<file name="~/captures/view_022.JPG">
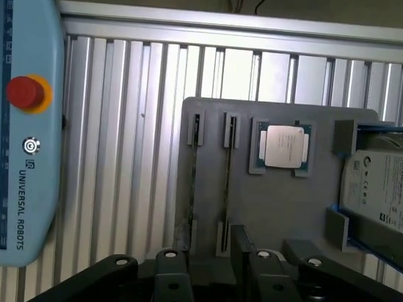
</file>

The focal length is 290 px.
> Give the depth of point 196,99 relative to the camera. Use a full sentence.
Point 196,99 is at a depth of 12 inches.
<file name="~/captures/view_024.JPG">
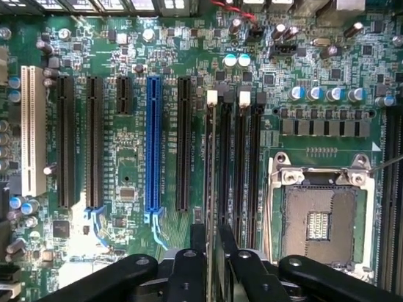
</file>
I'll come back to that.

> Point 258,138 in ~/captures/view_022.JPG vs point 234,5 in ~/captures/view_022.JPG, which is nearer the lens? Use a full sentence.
Between point 258,138 in ~/captures/view_022.JPG and point 234,5 in ~/captures/view_022.JPG, the one closer to the camera is point 258,138 in ~/captures/view_022.JPG.
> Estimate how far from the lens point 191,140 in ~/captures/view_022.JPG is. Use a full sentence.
The z-distance from the camera to point 191,140 in ~/captures/view_022.JPG is 11 inches.
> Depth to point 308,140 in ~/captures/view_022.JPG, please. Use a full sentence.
The distance between the lens and point 308,140 in ~/captures/view_022.JPG is 12 inches.
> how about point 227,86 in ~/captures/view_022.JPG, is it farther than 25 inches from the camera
No.
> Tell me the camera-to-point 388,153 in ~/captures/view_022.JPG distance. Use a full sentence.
Point 388,153 in ~/captures/view_022.JPG sits 9 inches from the camera.
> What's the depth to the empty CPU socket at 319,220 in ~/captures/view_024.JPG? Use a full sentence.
The camera sees the empty CPU socket at 319,220 in ~/captures/view_024.JPG at a depth of 8 inches.
